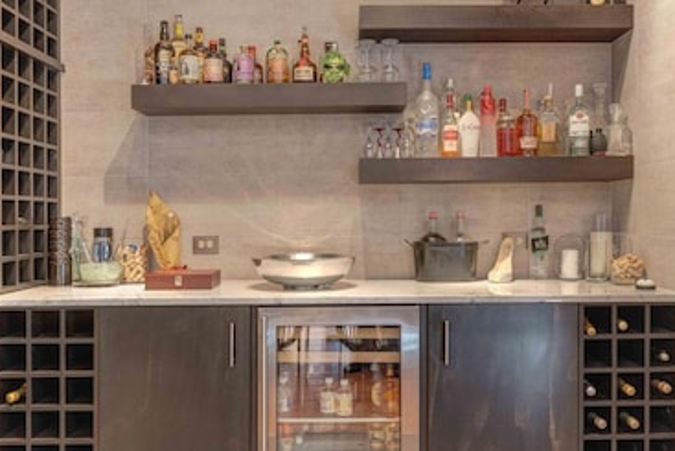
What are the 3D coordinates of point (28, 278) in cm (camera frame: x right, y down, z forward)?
(-128, 22, 242)

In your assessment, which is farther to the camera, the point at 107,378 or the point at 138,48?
the point at 138,48

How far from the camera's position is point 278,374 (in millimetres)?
2183

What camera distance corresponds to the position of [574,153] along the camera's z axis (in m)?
2.64

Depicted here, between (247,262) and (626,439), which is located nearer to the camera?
(626,439)

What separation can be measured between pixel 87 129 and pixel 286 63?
986 millimetres

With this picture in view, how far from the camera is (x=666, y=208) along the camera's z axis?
237 cm

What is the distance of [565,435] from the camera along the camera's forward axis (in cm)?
224

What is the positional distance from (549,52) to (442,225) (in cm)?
93

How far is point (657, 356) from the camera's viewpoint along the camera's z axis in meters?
2.28

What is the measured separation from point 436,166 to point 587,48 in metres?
0.96

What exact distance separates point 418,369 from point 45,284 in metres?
1.61

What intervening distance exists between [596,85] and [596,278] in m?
0.86

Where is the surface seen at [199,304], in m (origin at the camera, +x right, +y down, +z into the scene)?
(-0.50, 0.29, 2.15)

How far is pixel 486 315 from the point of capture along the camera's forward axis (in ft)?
7.29

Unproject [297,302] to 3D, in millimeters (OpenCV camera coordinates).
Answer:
(-150, 276, 2150)

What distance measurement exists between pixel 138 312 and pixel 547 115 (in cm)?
192

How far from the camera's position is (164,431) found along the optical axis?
2.14 m

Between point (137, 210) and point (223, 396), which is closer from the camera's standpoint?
point (223, 396)

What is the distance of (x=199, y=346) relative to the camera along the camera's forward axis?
7.04 ft

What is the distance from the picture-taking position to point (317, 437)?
230 cm
